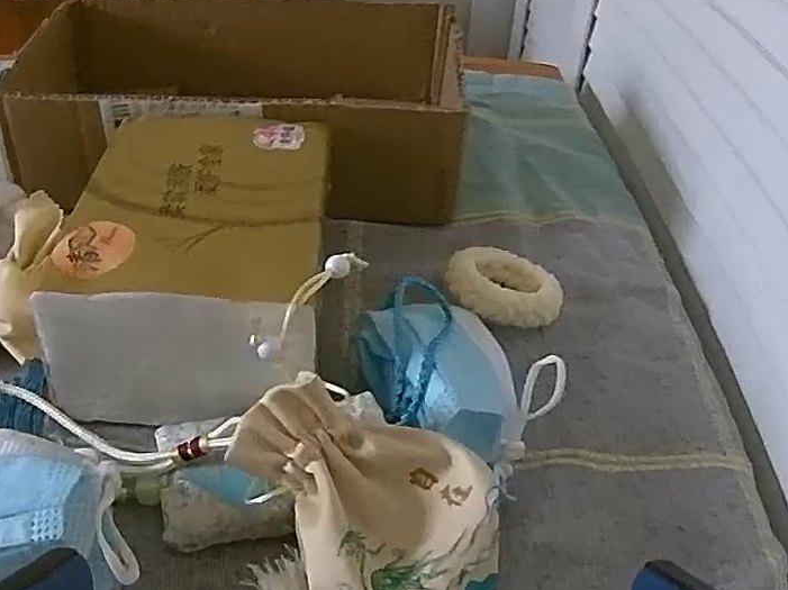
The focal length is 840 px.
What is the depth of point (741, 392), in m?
0.34
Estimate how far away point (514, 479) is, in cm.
28.1
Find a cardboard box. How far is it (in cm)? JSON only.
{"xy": [371, 72], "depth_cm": 46.7}
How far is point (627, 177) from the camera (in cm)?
47.0
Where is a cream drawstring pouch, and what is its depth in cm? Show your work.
Location: (396, 518)
Edge pixels: (299, 545), (465, 448)
Size in pixels = √((465 − 299)² + (545 − 448)²) = 192 px
True size ≈ 5.5 cm
Depth = focal length × true size ÷ size in pixels = 840 × 5.5 ÷ 192 = 24.1 cm
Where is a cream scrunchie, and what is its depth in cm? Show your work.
Location: (496, 284)
Edge pixels: (446, 269), (562, 307)
Size in pixels = √((562 − 446)² + (307 − 269)²) = 122 px
True size ≈ 4.8 cm
Depth = focal length × true size ÷ size in pixels = 840 × 4.8 ÷ 122 = 33.0 cm
